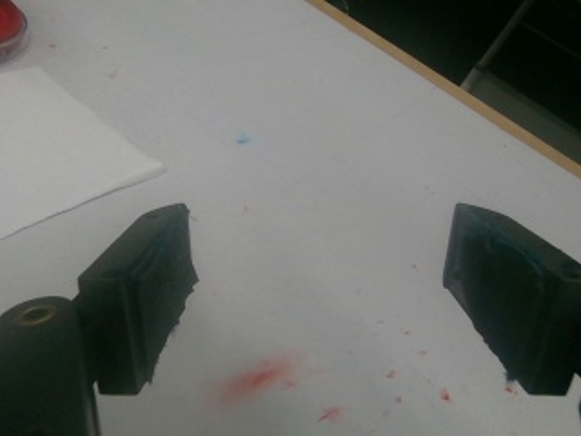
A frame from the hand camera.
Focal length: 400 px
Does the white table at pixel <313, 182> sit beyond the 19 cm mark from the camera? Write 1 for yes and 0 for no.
1

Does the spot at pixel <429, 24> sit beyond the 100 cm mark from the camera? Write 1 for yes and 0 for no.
1

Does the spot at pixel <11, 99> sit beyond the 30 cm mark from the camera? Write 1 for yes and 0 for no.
0

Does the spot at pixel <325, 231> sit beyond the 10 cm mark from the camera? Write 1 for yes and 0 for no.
1

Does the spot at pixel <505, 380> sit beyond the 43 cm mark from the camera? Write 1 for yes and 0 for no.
0

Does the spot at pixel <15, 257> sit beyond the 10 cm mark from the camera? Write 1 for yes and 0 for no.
1

